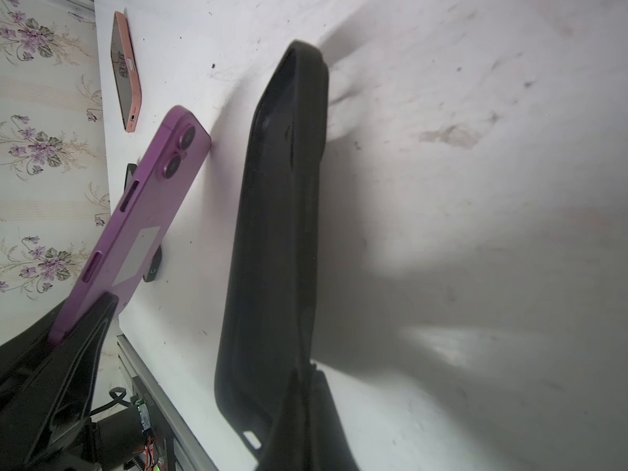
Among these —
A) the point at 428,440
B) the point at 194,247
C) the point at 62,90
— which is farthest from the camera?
the point at 62,90

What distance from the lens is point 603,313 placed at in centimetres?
6.7

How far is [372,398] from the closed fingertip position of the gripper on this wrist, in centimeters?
3.9

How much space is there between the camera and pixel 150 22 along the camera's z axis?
29.2 cm

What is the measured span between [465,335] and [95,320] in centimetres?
20.0

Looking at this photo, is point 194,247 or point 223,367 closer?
point 223,367

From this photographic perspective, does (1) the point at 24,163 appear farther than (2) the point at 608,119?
Yes

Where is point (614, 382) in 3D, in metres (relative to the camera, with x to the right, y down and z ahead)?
(0.071, 0.033, 0.067)

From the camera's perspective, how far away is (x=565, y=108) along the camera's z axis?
68 mm

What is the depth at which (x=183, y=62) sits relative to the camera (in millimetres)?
233

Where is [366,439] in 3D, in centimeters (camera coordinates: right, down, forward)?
(2.3, 8.5, 12.0)

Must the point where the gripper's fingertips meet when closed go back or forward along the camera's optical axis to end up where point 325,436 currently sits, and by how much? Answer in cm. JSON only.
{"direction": "back", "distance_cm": 3.0}

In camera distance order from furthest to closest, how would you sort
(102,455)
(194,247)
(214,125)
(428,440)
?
(102,455)
(194,247)
(214,125)
(428,440)

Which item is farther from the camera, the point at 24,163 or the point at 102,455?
the point at 24,163

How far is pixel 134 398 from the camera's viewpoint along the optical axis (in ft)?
1.400

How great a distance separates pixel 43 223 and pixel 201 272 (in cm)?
57.1

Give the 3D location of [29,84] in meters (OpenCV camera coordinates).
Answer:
(-0.596, -0.294, 0.521)

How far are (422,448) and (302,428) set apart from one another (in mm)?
61

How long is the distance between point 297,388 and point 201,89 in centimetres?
21.8

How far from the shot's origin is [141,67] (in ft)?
1.076

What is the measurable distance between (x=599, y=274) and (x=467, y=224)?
1.18 inches

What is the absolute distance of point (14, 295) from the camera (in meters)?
0.506

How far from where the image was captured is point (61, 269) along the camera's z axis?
0.555 meters

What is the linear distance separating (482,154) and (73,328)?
8.62 inches

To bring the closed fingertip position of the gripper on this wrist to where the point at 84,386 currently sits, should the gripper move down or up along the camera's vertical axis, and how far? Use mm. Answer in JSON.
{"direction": "down", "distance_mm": 41}

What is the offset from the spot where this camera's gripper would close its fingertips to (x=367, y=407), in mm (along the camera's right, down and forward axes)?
(27, 21, 23)

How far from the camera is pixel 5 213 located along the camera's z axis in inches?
19.60
